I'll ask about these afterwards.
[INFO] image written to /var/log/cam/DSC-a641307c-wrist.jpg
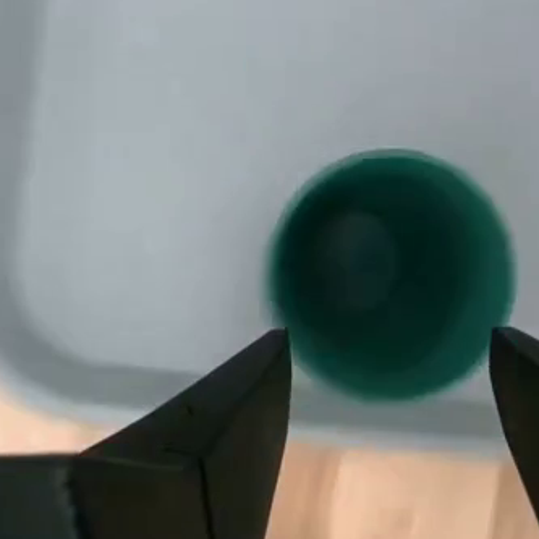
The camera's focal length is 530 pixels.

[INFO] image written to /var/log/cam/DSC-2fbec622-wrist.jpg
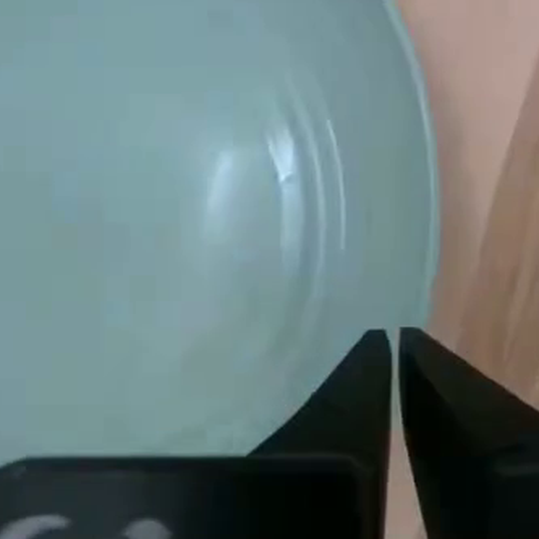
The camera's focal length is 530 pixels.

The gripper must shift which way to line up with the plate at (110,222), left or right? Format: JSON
{"estimate": "left"}
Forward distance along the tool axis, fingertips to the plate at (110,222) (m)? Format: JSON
{"estimate_m": 0.071}
